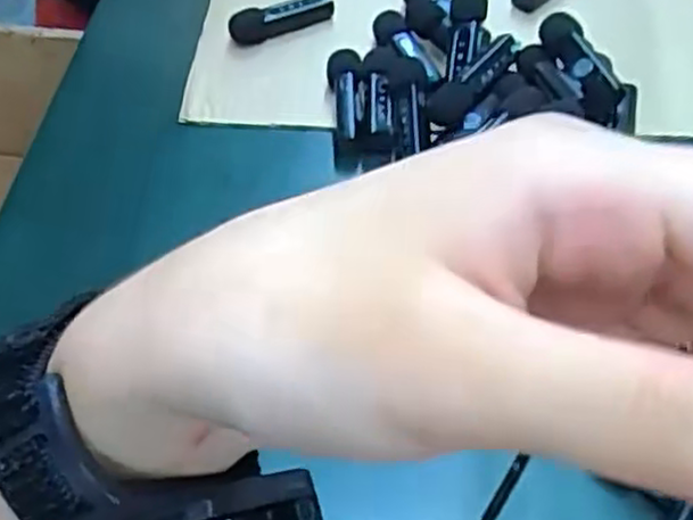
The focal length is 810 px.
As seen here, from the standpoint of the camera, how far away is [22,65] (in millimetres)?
669

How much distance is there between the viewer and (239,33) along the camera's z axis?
19.40 inches

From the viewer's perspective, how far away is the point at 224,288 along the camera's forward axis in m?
0.123

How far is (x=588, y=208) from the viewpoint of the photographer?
0.389 ft

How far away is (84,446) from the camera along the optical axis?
151 mm

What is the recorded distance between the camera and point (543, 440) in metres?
0.108

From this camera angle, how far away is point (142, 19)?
55.9cm

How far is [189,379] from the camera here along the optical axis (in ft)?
0.416

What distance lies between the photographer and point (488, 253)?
0.120 m

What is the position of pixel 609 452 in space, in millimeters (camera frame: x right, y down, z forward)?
(33, 24, 106)
